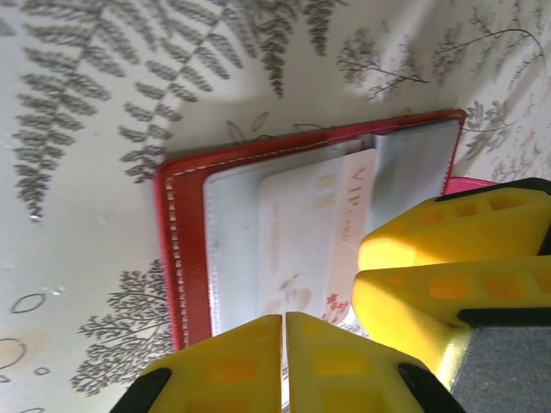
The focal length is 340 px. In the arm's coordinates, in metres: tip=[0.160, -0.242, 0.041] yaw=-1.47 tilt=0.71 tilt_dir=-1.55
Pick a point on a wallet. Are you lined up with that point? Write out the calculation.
Wallet: at (226, 247)
Going straight down, the gripper lands at: (240, 289)
Gap right in the image ≈ -0.003 m
Gap up in the image ≈ 0.017 m
Image right, in the arm's axes = (cos(yaw), sin(yaw)) = (cos(-1.47), sin(-1.47)) = (0.101, -0.995)
Image up, in the arm's axes = (-sin(yaw), cos(yaw)) = (0.995, 0.101)
Move = gap right × image right + gap up × image up = -0.003 × (0.101, -0.995) + 0.017 × (0.995, 0.101) = (0.017, 0.005) m
Goal = tip + move = (0.160, -0.242) + (0.017, 0.005) = (0.177, -0.237) m
Distance to move = √(0.017² + 0.005²) = 0.018 m
Lined up (within 0.02 m)? 0.018 < 0.02, so yes
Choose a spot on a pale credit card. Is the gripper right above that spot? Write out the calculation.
Pale credit card: at (312, 212)
Going straight down, the gripper lands at: (240, 289)
Gap right in the image ≈ 0.031 m
Gap up in the image ≈ 0.017 m
Image right, in the arm's axes = (cos(yaw), sin(yaw)) = (cos(-1.47), sin(-1.47)) = (0.101, -0.995)
Image up, in the arm's axes = (-sin(yaw), cos(yaw)) = (0.995, 0.101)
Move = gap right × image right + gap up × image up = 0.031 × (0.101, -0.995) + 0.017 × (0.995, 0.101) = (0.020, -0.029) m
Goal = tip + move = (0.160, -0.242) + (0.020, -0.029) = (0.180, -0.271) m
Distance to move = √(0.020² + (-0.029)²) = 0.035 m
Lined up (within 0.02 m)? 0.035 ≥ 0.02, so no
